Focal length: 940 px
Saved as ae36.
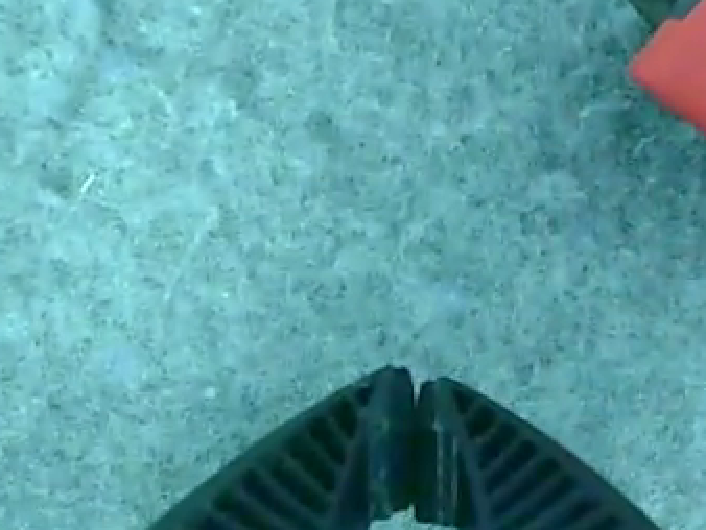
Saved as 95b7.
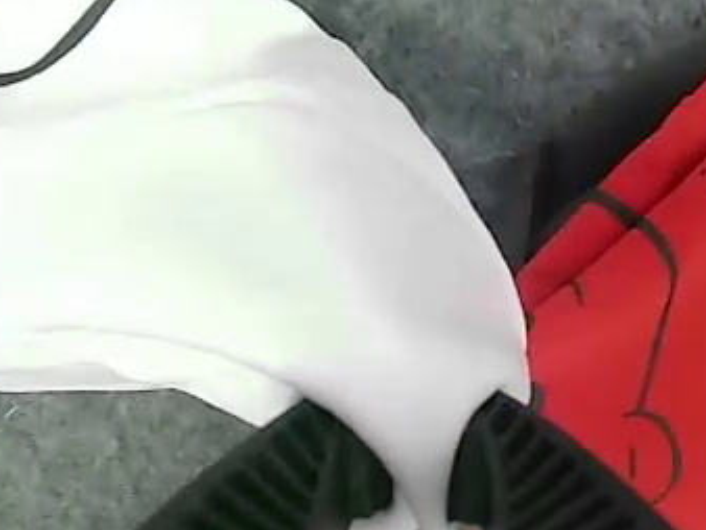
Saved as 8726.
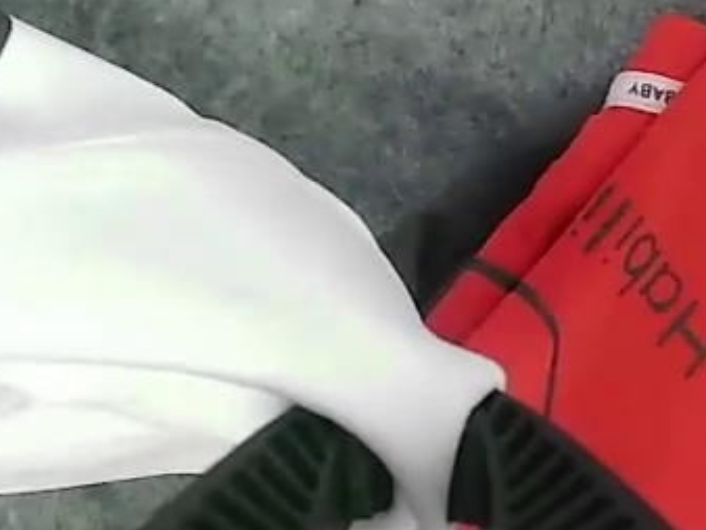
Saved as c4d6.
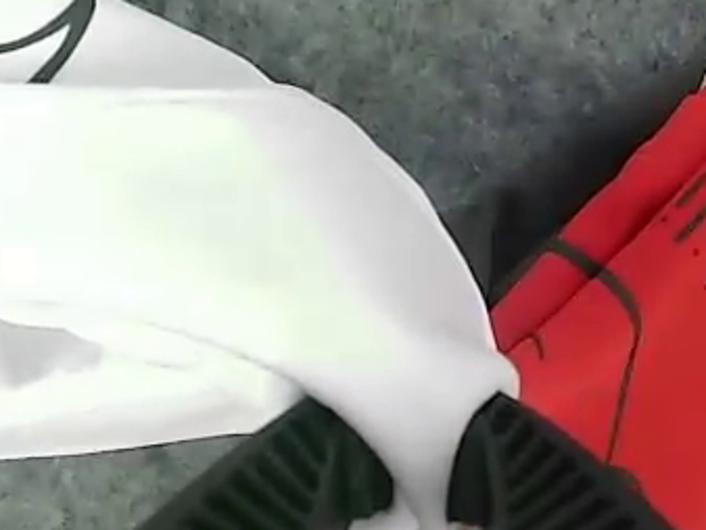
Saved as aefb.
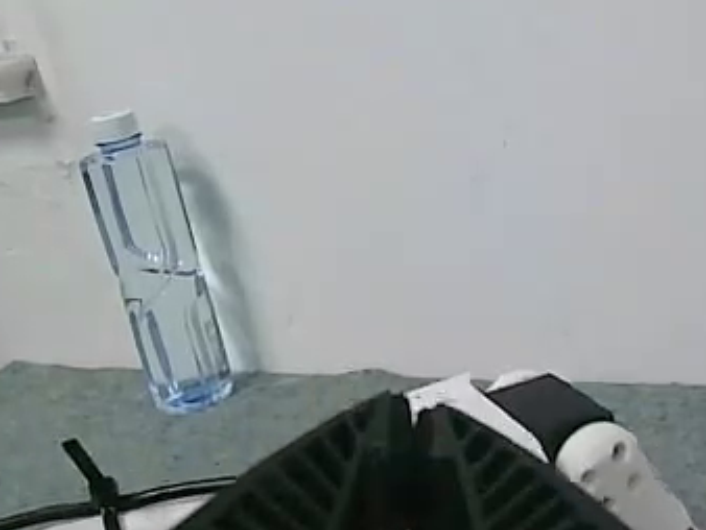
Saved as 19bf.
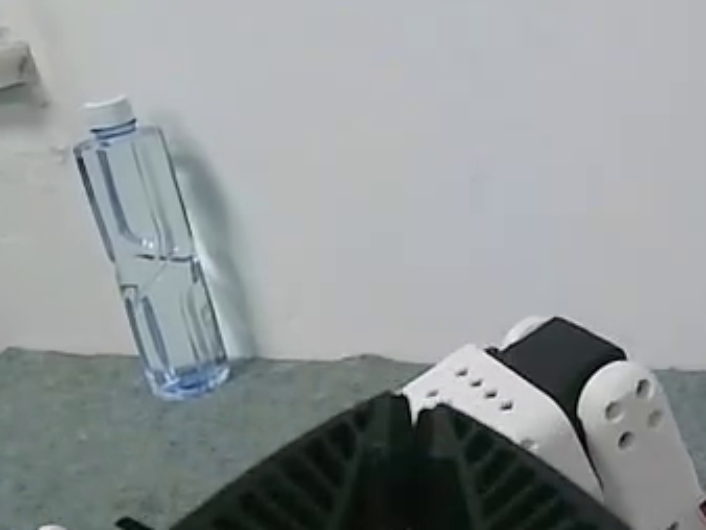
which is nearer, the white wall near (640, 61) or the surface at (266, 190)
The white wall near (640, 61) is nearer the lens.

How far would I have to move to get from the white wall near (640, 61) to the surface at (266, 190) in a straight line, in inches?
approx 11.7in

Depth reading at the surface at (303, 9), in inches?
Depth: 25.5in.

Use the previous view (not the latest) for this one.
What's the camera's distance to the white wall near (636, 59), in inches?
I'd estimate 21.8in.

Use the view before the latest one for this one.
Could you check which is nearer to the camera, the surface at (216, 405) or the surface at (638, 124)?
The nearer one is the surface at (638, 124).

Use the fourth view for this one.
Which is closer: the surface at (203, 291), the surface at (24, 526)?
The surface at (203, 291) is closest.

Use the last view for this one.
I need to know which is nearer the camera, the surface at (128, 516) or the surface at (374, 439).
The surface at (374, 439) is closer.

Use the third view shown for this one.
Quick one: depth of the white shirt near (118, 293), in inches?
Around 5.2in.

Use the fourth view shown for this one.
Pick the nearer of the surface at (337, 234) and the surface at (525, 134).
Closer: the surface at (337, 234)

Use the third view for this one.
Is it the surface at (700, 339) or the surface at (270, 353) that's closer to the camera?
The surface at (270, 353) is the nearer one.

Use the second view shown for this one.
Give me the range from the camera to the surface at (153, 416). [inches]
10.3in from the camera.

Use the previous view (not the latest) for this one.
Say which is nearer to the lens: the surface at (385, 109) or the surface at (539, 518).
The surface at (539, 518) is closer to the camera.

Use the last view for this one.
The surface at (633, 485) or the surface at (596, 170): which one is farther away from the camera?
The surface at (596, 170) is the more distant one.

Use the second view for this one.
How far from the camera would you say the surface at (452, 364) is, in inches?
Roughly 5.1in.

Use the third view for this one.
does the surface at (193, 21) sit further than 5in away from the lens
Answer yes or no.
Yes

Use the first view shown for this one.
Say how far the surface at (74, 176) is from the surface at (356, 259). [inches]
That's roughly 2.3in.

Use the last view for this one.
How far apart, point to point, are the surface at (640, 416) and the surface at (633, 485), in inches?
roughly 0.7in

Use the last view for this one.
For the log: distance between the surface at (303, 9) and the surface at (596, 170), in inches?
They're about 8.9in apart.

